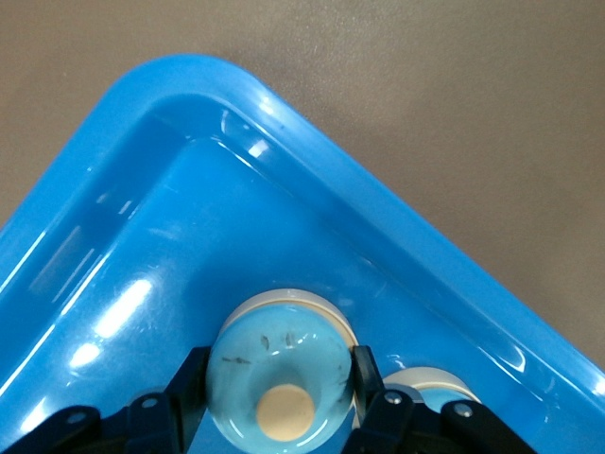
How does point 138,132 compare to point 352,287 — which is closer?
point 138,132

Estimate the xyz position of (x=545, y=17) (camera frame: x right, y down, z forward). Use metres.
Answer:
(0.107, -0.093, 0.160)

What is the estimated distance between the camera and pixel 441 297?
15.1 centimetres

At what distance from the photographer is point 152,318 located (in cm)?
15.8

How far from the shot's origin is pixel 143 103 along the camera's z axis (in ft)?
0.387

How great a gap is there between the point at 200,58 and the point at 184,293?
0.094m

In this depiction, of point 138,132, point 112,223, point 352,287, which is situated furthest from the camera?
point 352,287

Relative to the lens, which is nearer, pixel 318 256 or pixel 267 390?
pixel 267 390

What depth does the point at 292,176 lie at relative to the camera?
141 mm

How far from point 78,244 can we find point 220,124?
0.069 meters

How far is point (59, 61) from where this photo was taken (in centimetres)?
14.5

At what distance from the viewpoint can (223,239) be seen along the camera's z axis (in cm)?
15.6

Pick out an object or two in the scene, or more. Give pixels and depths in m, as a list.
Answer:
- tray floor [142, 246]: 0.153 m
- blue bell [283, 376]: 0.126 m

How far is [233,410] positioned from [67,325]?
84mm

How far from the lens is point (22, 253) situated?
0.119 m

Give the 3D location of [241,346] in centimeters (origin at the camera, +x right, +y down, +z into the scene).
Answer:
(-2.3, 4.2, 13.0)

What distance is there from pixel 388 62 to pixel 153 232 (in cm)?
12.3

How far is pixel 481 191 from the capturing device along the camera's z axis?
0.167 m
